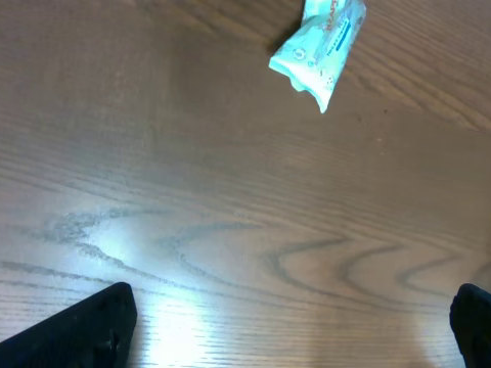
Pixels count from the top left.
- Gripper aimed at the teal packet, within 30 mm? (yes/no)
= no
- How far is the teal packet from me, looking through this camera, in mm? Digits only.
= 334
